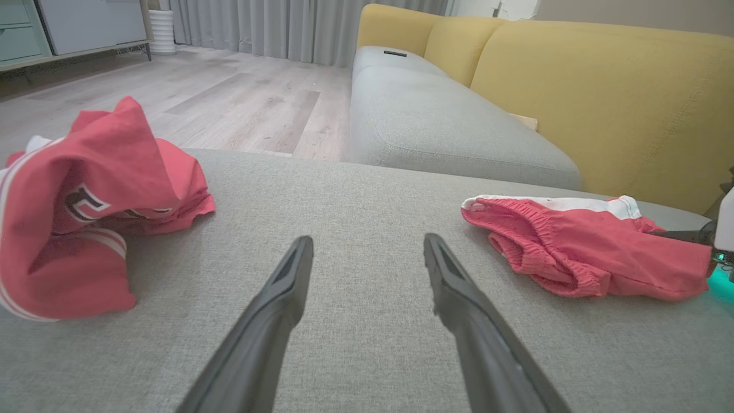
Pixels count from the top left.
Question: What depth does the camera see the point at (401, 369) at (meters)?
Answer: 0.178

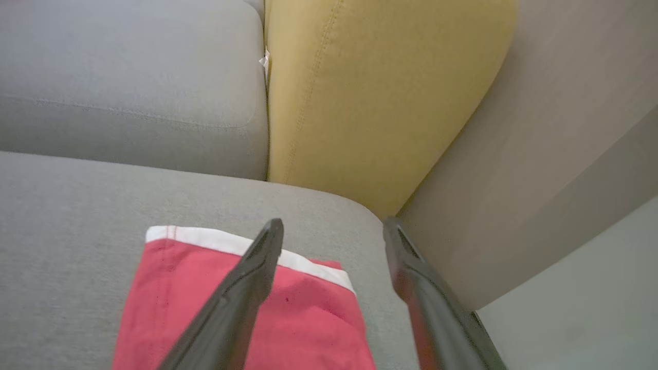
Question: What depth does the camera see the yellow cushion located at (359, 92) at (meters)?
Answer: 0.360

